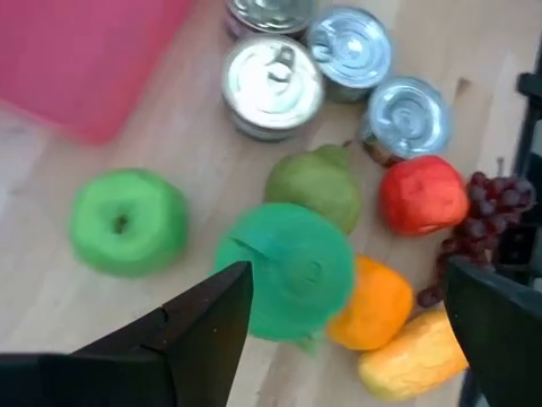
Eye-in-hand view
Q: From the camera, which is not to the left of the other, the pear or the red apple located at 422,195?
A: the red apple
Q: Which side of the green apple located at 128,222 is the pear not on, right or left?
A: left
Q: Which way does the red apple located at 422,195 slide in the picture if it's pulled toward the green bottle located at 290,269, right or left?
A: left
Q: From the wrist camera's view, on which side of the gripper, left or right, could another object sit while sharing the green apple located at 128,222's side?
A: left
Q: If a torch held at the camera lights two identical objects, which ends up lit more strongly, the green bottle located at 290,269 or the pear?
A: the green bottle
